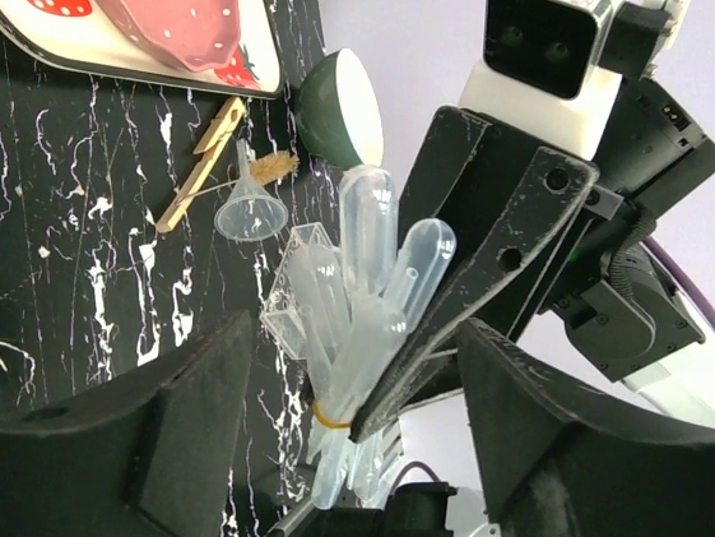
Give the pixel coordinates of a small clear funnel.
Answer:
(250,211)

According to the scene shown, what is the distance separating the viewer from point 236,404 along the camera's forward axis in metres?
0.132

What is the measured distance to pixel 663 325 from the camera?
272mm

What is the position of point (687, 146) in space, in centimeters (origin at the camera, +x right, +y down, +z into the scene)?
(15.8, -5.9, 23.3)

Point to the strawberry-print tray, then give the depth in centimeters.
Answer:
(106, 51), 34.0 centimeters

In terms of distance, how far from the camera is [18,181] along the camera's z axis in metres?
0.277

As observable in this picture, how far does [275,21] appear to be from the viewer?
61.4 cm

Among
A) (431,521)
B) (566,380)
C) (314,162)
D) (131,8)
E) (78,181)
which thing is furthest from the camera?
(314,162)

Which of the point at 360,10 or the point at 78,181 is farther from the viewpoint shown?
the point at 360,10

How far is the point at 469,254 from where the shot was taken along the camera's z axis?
0.625 ft

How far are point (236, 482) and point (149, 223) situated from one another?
0.736 ft

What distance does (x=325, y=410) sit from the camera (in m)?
0.157

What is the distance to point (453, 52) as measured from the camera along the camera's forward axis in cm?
76.6

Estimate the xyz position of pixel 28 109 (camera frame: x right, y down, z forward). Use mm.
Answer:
(-192, -93, 289)

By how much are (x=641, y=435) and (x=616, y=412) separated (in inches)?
0.61

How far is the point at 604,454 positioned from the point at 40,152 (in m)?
0.329

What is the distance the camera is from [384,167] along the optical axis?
810 millimetres

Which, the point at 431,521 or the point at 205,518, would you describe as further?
the point at 431,521

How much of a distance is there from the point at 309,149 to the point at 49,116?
0.368m
